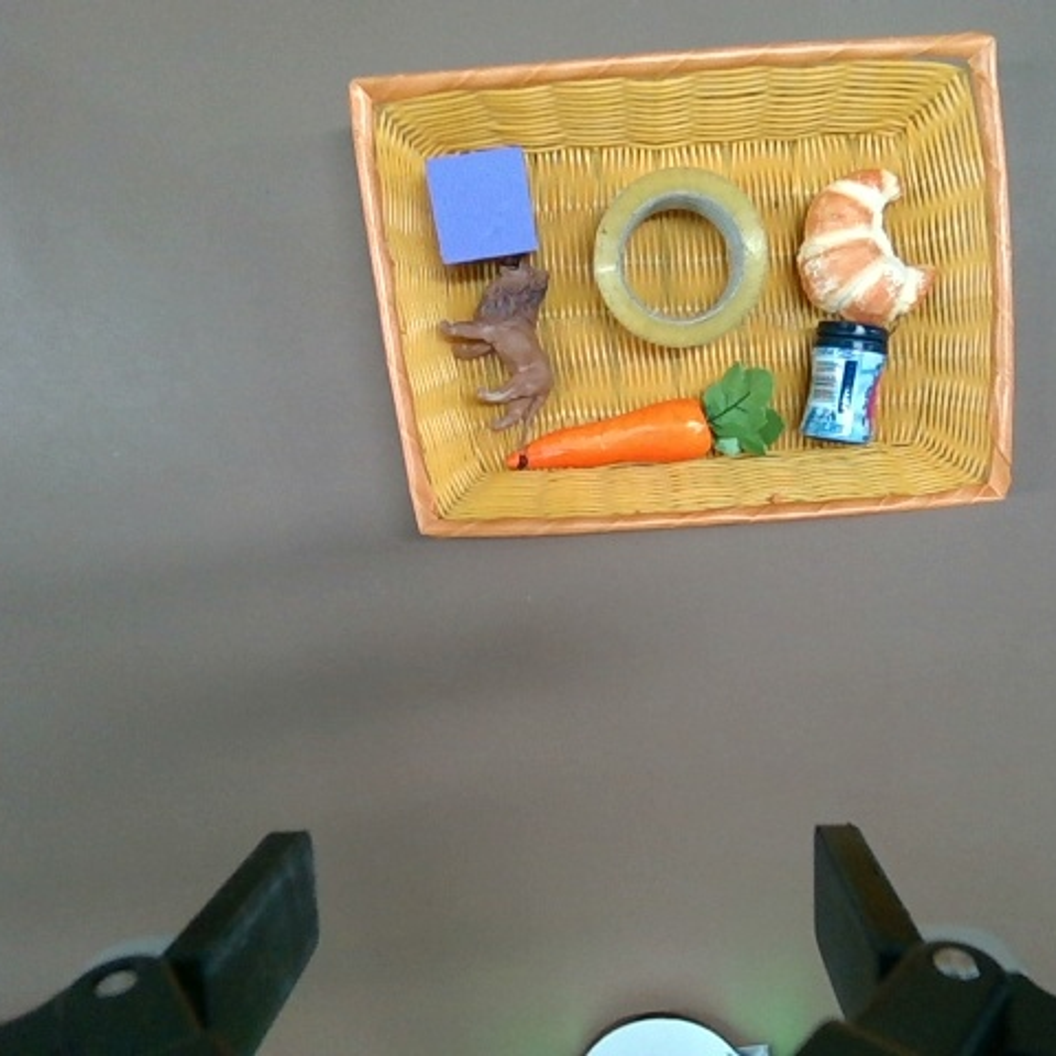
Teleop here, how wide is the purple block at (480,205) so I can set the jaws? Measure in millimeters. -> 60 millimeters
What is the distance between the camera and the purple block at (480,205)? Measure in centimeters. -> 51.4 centimeters
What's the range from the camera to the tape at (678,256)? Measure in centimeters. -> 58.4 centimeters
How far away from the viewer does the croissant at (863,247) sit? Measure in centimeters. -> 54.0 centimeters
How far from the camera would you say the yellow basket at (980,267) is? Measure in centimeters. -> 54.3 centimeters
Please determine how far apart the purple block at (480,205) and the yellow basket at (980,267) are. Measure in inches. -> 12.5 inches
